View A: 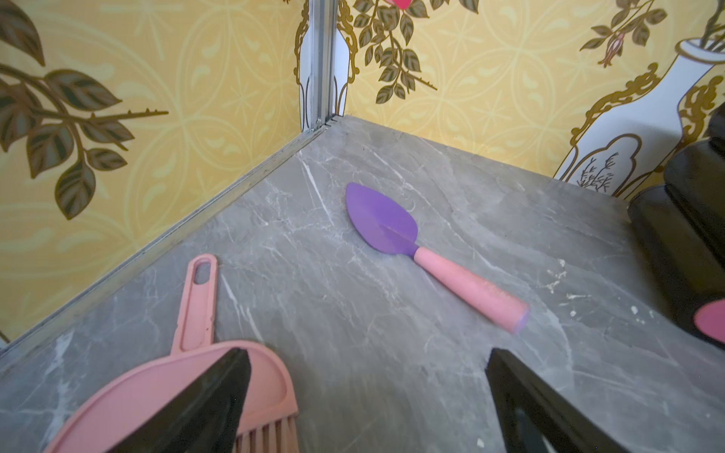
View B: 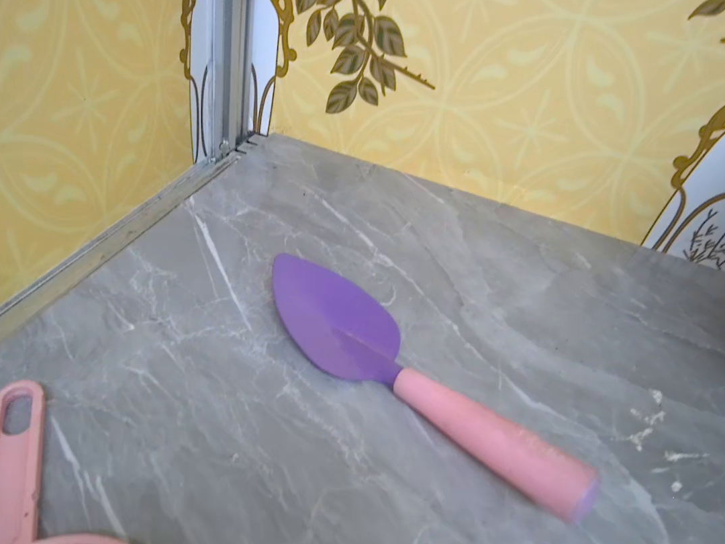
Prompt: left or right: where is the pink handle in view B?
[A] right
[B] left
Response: A

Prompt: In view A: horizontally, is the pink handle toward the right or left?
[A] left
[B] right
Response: B

